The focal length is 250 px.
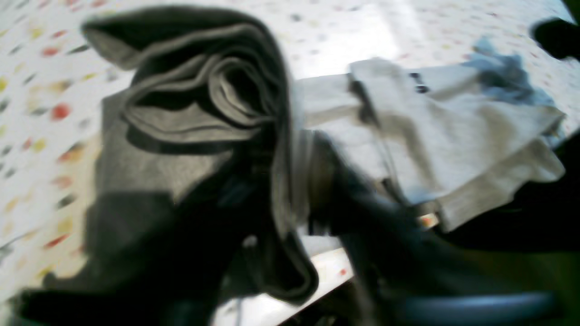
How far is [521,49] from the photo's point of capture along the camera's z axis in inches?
14.80

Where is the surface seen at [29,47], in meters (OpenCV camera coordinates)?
(-0.222, -0.099, 0.200)

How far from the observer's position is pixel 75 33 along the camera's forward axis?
0.702 ft

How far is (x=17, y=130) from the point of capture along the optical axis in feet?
0.601

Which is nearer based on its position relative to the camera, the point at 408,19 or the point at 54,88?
the point at 54,88

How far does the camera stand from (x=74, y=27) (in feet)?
0.705

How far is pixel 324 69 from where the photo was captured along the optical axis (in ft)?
0.905

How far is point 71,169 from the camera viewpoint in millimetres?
186

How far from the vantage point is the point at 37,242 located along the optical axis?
0.168 m

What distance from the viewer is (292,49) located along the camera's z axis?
0.896 ft

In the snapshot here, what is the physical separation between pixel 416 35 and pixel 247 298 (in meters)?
0.368

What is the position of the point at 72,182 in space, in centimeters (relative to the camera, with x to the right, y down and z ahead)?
(-16.8, 1.3, 18.4)

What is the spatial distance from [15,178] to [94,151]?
54 millimetres

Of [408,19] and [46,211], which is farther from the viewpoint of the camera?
[408,19]

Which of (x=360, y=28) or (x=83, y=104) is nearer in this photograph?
(x=83, y=104)

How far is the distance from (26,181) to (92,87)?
87mm

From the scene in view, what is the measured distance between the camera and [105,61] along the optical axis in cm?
21.5

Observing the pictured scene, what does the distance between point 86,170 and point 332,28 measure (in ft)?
0.940

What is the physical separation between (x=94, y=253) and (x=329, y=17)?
33.0cm

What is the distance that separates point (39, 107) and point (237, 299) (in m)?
0.218

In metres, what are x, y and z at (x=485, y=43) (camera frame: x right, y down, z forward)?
(0.281, -0.180, 0.359)
